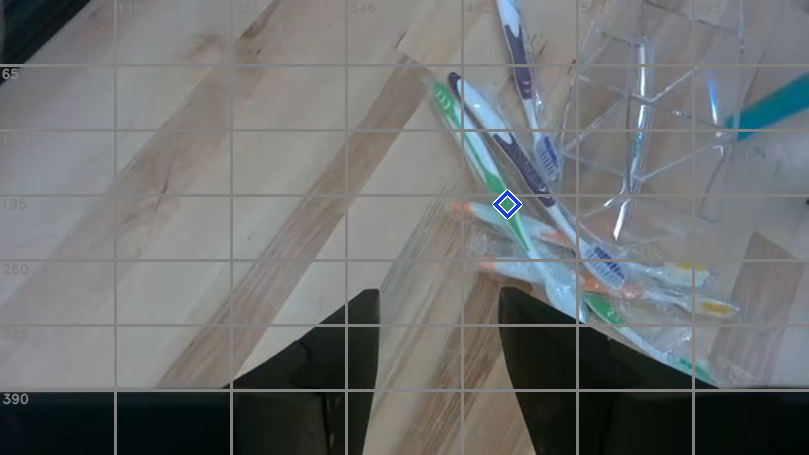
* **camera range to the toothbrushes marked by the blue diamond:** 0.261 m
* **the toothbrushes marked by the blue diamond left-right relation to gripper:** right
